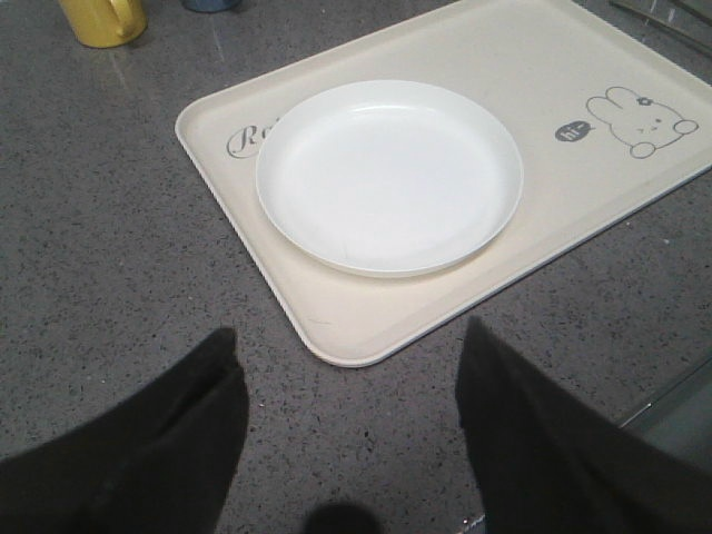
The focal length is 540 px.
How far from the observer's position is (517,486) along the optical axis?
0.09 m

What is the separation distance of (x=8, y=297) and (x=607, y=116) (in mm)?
438

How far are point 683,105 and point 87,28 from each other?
1.649ft

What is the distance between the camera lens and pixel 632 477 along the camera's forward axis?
0.07 m

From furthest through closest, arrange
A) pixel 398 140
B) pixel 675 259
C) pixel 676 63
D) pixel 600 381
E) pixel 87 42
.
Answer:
pixel 87 42 → pixel 676 63 → pixel 398 140 → pixel 675 259 → pixel 600 381

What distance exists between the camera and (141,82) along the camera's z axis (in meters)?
0.47

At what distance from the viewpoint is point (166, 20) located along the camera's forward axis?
53.1 cm

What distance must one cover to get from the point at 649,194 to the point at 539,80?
0.451 ft

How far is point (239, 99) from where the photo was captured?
1.470 feet

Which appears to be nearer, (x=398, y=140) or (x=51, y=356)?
(x=51, y=356)

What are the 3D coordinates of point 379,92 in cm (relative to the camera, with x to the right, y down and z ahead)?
(1.8, -11.9, 43.6)

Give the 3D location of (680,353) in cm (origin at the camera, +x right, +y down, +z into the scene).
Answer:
(17.8, 6.1, 30.3)

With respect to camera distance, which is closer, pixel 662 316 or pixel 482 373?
pixel 482 373

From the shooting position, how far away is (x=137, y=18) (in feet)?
1.63

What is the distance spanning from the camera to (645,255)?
344 millimetres

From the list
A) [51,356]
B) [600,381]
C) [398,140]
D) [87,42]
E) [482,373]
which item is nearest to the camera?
[482,373]

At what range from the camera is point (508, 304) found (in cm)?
32.7

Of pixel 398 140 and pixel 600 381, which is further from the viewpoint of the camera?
pixel 398 140

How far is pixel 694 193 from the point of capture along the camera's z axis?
37.4 centimetres

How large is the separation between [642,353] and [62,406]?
0.32m

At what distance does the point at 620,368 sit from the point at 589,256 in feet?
0.25

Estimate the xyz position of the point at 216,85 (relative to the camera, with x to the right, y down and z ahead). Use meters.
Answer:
(-0.120, -0.134, 0.468)
